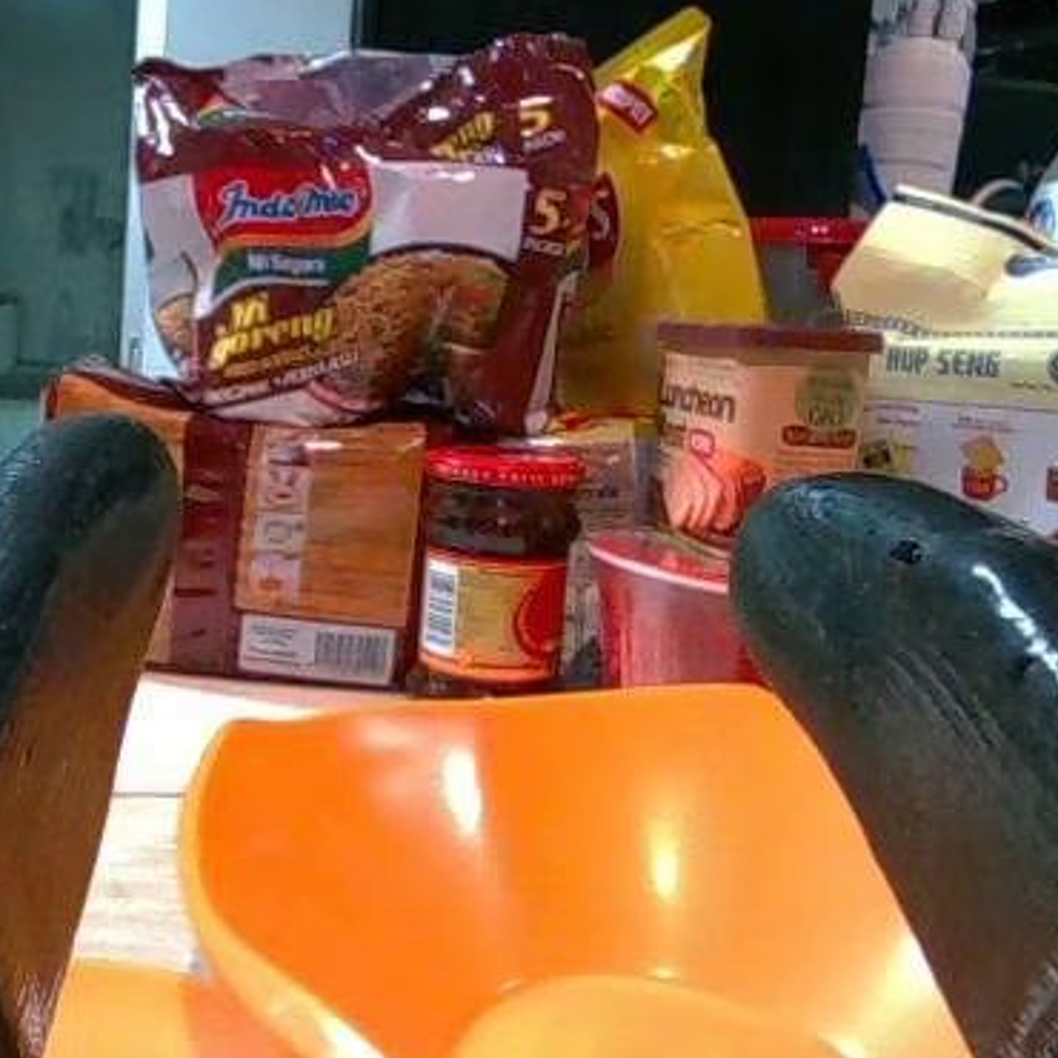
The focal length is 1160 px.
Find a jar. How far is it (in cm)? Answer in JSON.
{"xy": [501, 524], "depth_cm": 43.4}
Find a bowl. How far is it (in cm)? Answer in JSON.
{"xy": [456, 896], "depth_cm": 26.6}
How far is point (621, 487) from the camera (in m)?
0.476
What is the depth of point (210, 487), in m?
0.482
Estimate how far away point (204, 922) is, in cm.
18.5
